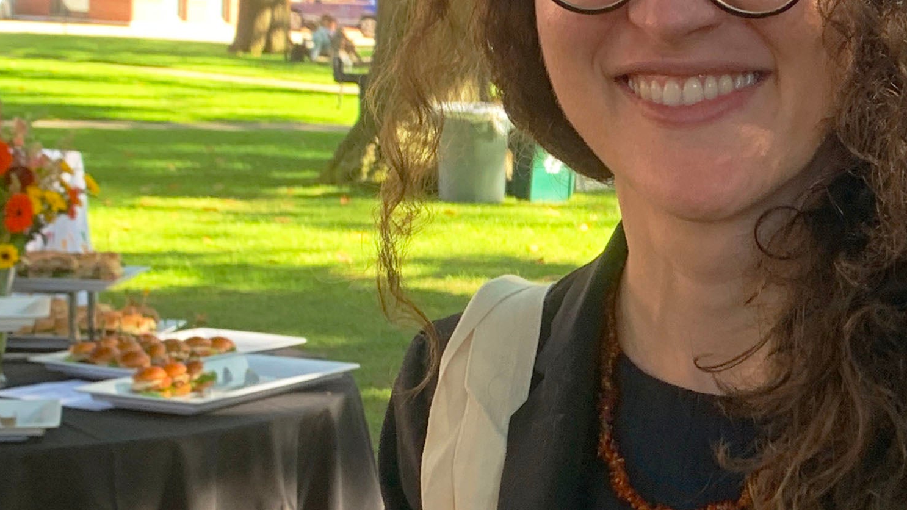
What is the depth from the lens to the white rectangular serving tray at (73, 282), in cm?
458.2
